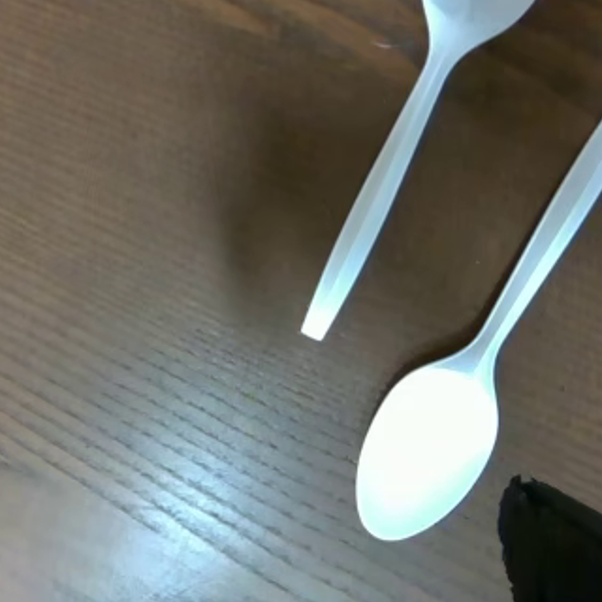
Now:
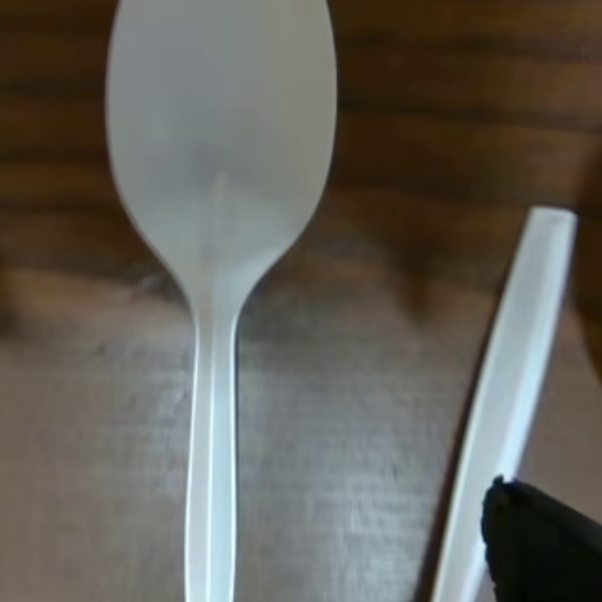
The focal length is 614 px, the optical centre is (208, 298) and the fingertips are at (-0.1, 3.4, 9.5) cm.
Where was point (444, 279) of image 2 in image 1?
[571, 101]
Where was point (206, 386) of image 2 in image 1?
[413, 107]
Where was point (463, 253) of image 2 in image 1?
[588, 88]
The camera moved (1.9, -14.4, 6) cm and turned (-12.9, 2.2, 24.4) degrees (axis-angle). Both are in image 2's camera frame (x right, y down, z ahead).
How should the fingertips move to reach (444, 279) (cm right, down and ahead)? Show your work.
Same point in image 1: (571, 101)
Lens distortion: small
Corrected for the turn = (571, 101) rotated by (12.9, -2.2, -24.4) degrees = (430, -207)
Parallax in y = -207 - 279 = -486 px
Pixels from centre = -207 - 298 = -505 px
Depth = (focal length * move down - pixels from centre * move ahead) / parallax = (614 * (-14.4) - (-505) * 6) / (-486) = (-8841.6 - (-3030)) / (-486) = -5811.6 / (-486) = 12.0 cm
Right of the camera = (x - centre x) * depth / focal length = (444 - 208) * 12.0 / 614 = 4.6 cm
Down from the camera = (y - centre y) * depth / focal length = (279 - 298) * 12.0 / 614 = -0.4 cm
From the fingertips = (right, down, depth) - fingertips = (4.6, -0.4, 12.0) - (-0.1, 3.4, 9.5) = (4.7, -3.8, 2.5) cm
Between the fingers? no
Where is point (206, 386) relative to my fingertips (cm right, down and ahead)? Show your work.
Same point in image 1: (413, 107)
Lens distortion: small
Corrected for the turn = (413, 107) rotated by (12.9, -2.2, -24.4) degrees = (272, -126)
Parallax in y = -126 - 386 = -512 px
Pixels from centre = -126 - 298 = -424 px
Depth = (focal length * move down - pixels from centre * move ahead) / parallax = (614 * (-14.4) - (-424) * 6) / (-512) = (-8841.6 - (-2544)) / (-512) = -6297.6 / (-512) = 12.3 cm
Right of the camera = (x - centre x) * depth / focal length = (206 - 208) * 12.3 / 614 = 0.0 cm
Down from the camera = (y - centre y) * depth / focal length = (386 - 298) * 12.3 / 614 = 1.8 cm
From the fingertips = (right, down, depth) - fingertips = (0.0, 1.8, 12.3) - (-0.1, 3.4, 9.5) = (0.1, -1.6, 2.8) cm
Between the fingers? no
